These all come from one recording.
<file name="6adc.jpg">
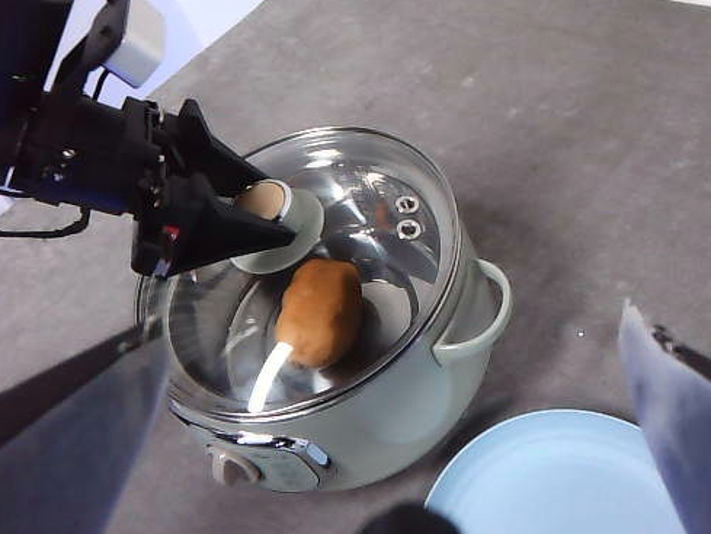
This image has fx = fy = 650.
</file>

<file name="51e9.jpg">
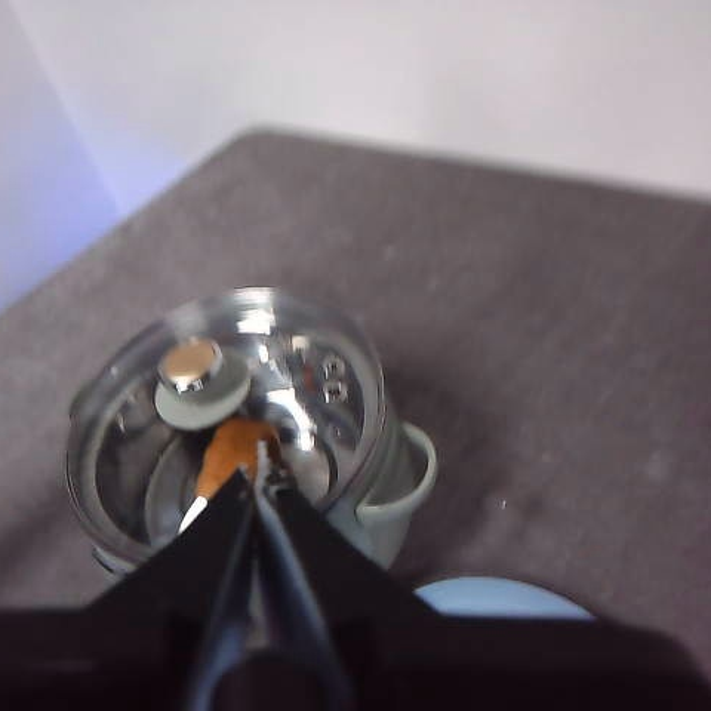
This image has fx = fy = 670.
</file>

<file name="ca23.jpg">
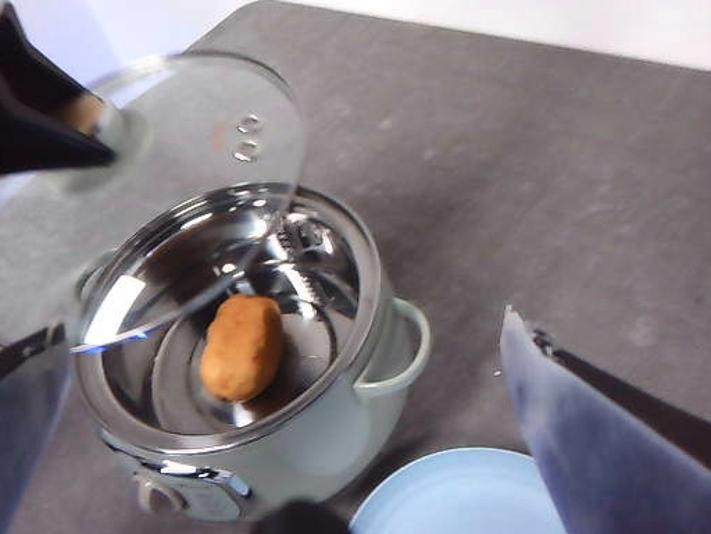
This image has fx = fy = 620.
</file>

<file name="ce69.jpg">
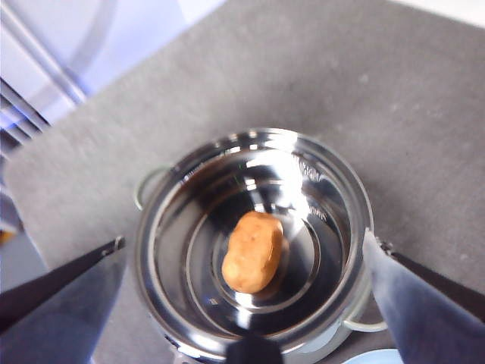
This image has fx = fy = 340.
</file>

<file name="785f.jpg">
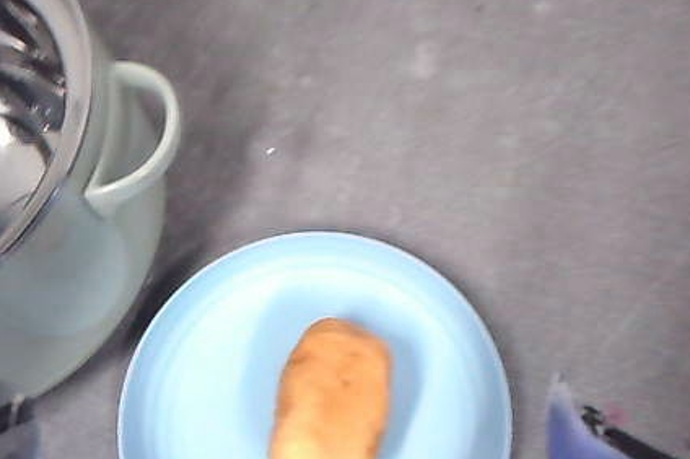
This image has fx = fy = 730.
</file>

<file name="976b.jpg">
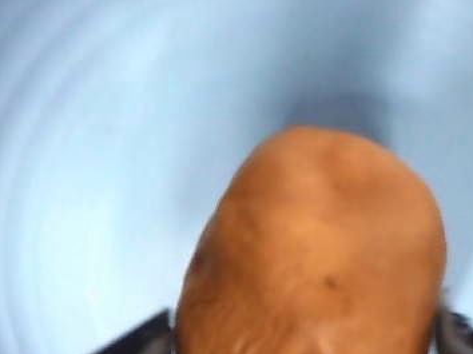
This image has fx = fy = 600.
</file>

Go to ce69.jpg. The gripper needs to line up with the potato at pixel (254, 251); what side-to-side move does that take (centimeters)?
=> 0.6 cm right.
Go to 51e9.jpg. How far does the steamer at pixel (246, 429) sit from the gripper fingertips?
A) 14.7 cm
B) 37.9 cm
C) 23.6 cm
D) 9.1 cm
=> B)
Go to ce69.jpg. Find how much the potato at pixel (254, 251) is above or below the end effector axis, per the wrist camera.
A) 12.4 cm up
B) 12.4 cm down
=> B)
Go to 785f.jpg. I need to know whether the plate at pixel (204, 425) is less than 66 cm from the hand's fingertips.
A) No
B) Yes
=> B)
